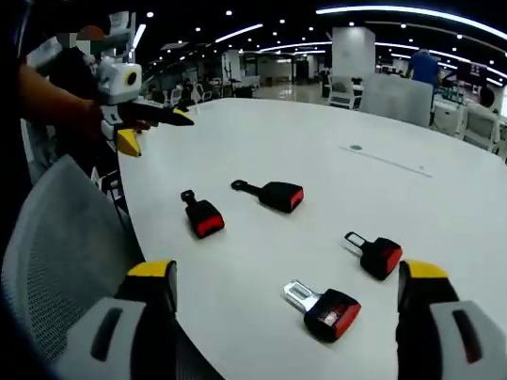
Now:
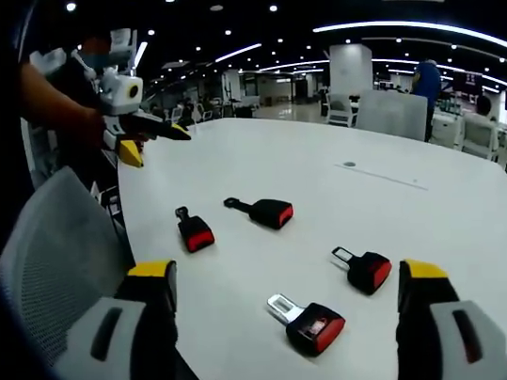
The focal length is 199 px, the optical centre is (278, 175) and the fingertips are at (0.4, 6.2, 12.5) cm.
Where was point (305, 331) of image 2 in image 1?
[324, 317]
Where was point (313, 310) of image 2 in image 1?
[331, 296]
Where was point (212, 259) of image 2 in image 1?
[221, 244]
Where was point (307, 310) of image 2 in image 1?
[324, 297]
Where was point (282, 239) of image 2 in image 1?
[293, 223]
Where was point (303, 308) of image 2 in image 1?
[320, 295]
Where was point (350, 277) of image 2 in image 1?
[363, 263]
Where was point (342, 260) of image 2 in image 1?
[355, 245]
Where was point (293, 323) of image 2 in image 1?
[312, 310]
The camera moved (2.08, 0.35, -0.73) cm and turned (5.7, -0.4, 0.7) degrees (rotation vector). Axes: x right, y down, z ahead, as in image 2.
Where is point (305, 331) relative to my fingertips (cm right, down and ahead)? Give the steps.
Same point in image 1: (324, 317)
Lens distortion: too large to triangulate
Depth ≈ 14.4 cm
Right of the camera ≈ 2.5 cm
Down from the camera ≈ 14.6 cm
From the fingertips = (right, down, depth) - fingertips = (2.5, 14.6, 14.4) - (0.4, 6.2, 12.5) = (2.1, 8.4, 1.9) cm
Between the fingers? no
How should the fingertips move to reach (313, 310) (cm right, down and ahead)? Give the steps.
Same point in image 1: (331, 296)
Lens distortion: too large to triangulate
Depth ≈ 16.6 cm
Right of the camera ≈ 3.6 cm
Down from the camera ≈ 13.7 cm
From the fingertips = (right, down, depth) - fingertips = (3.6, 13.7, 16.6) - (0.4, 6.2, 12.5) = (3.2, 7.5, 4.1) cm
Between the fingers? no
